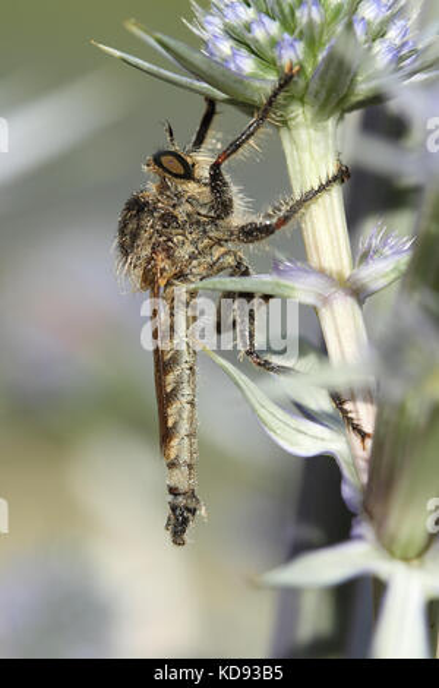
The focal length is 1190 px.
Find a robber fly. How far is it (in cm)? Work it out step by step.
Location: (192, 253)
Opposite edges: (174, 543), (214, 104)
Size in the image = √((214 − 174)² + (543 − 104)²) = 441 px
True size ≈ 2.5 cm
Distance = focal length × true size / size in the image = 1190 × 2.5 / 441 = 6.7 cm
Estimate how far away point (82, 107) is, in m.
0.063
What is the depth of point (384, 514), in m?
0.042
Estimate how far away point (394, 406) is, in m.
0.040
